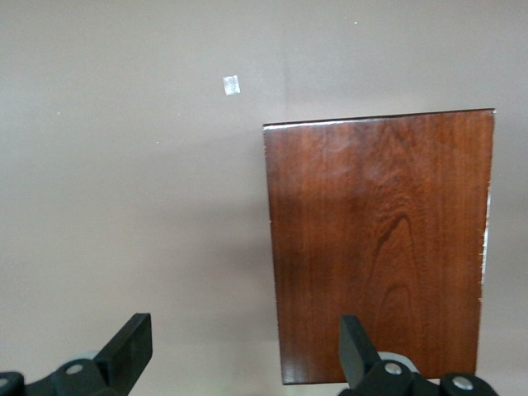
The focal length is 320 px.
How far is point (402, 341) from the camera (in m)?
0.411
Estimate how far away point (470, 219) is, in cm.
37.4
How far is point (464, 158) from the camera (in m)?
0.360
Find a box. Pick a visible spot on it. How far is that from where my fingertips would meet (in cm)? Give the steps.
Where the fingertips would meet: at (246, 322), depth ~ 16.4 cm
Box: at (379, 247), depth ~ 38.5 cm
Ahead = object depth - fingertip depth = 38.5 - 16.4 = 22.1 cm
Right of the fingertips ~ 14.6 cm
Down from the fingertips ~ -0.6 cm
Straight-line distance = sqrt(ahead**2 + right**2 + down**2) = sqrt(22.1**2 + 14.6**2 + (-0.6)**2) = 26.5 cm
